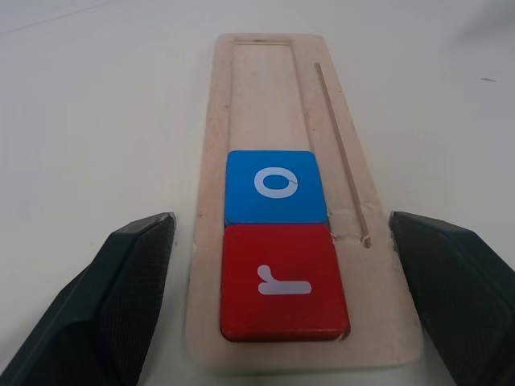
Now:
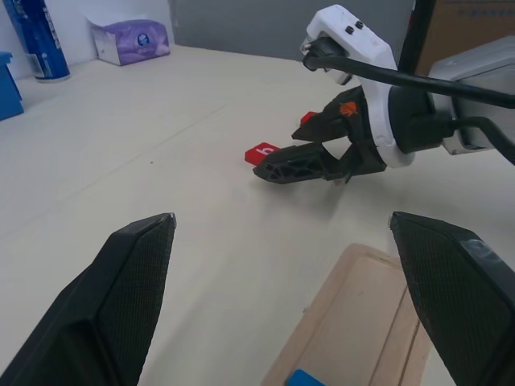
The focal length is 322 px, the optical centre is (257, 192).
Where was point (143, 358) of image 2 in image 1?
on the gripper
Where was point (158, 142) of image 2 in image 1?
out of view
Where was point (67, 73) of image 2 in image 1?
out of view
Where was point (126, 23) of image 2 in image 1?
out of view
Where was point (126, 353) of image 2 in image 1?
on the gripper
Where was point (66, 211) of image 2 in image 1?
out of view
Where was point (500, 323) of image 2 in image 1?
on the gripper
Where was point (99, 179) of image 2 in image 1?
out of view
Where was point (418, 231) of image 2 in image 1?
on the gripper
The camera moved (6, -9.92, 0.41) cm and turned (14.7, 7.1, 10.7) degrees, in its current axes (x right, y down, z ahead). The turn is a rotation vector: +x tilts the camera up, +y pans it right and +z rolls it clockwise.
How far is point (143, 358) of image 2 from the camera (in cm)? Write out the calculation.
Same point in image 1: it moves with the camera, so can't triangulate
Depth: about 7.6 cm
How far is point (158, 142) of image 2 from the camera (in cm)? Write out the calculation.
Same point in image 1: out of view, so can't triangulate
Depth: about 38.3 cm
